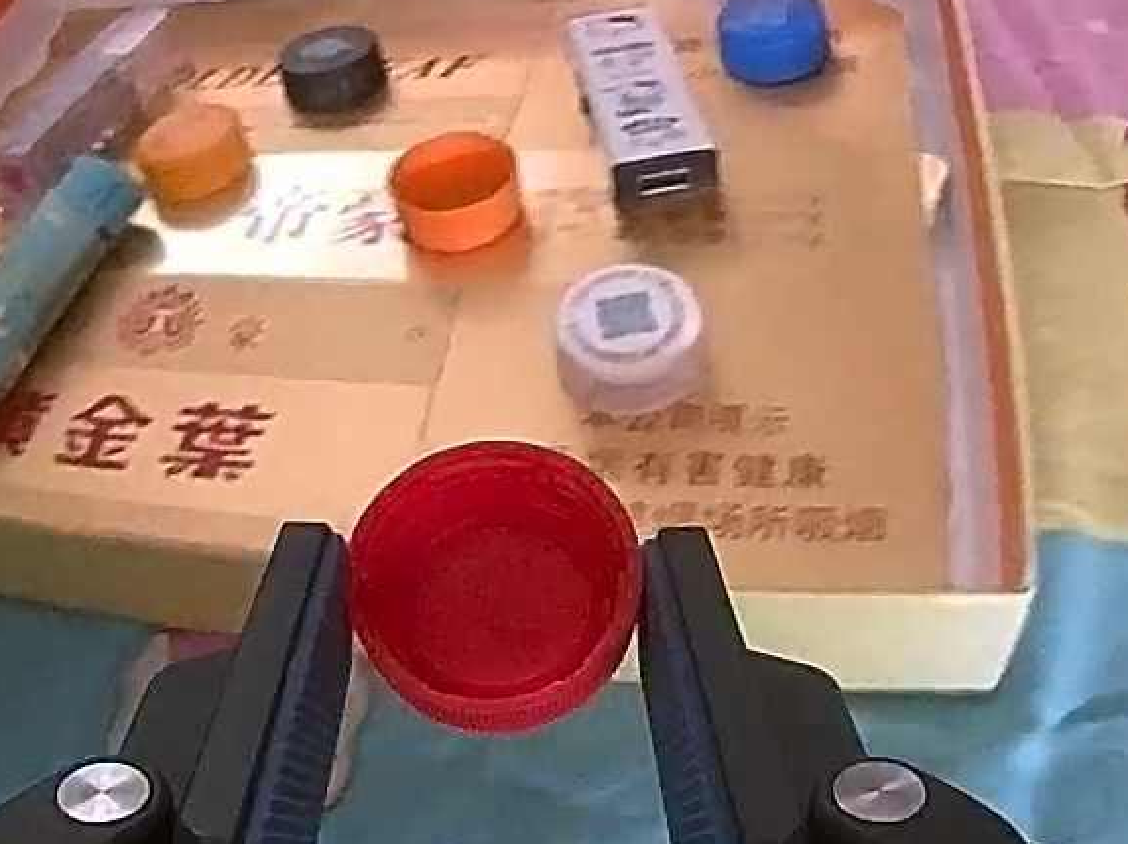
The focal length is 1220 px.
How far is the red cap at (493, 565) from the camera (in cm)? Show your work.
Real span ≈ 3.0 cm
Opposite edges: (493, 441), (493, 730)
Span in pixels = 730 - 441 = 289 px
Depth = focal length × real span / span in pixels = 1220 × 3.0 / 289 = 12.7 cm
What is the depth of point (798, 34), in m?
0.303
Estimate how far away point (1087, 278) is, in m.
0.246
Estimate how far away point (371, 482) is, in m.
0.235
